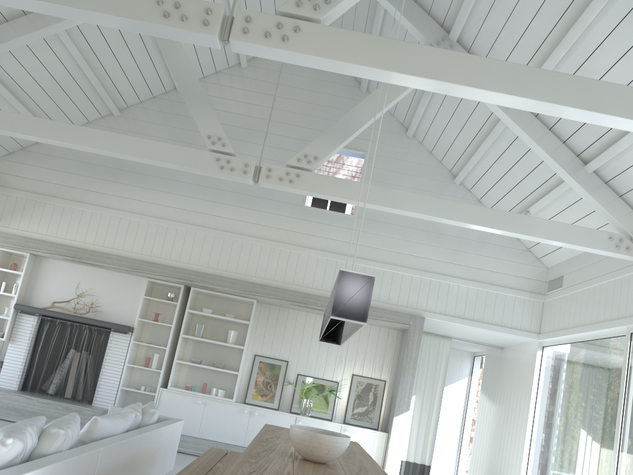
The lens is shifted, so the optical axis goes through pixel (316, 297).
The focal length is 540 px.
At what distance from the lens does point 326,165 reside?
11.6 m

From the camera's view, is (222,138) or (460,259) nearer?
(222,138)

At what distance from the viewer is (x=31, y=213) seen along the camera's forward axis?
25.3ft

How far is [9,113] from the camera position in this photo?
5.50m

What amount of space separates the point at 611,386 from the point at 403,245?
323 cm

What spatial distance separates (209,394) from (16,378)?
2589mm

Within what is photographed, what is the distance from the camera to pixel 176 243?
7.70 metres

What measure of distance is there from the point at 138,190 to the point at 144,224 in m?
0.51

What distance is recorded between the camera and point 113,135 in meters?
5.50

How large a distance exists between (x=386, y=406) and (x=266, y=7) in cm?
567

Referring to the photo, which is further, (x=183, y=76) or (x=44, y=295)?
(x=44, y=295)

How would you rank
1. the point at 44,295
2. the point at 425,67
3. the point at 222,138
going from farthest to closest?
the point at 44,295
the point at 222,138
the point at 425,67

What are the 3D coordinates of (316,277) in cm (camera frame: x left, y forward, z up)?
(0, 769, 28)

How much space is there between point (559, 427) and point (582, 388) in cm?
67

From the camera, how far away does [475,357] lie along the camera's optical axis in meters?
10.7

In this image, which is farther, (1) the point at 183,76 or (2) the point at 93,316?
(2) the point at 93,316

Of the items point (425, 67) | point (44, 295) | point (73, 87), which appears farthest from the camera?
point (44, 295)

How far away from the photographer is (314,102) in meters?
8.07

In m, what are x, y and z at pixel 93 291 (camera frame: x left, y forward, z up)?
(3.13, 7.66, 0.08)

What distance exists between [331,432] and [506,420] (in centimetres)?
548

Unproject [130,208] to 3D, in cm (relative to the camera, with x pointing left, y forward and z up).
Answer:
(265, 775, 126)

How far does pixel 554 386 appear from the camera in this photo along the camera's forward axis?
7072 millimetres

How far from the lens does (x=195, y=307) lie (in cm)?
802
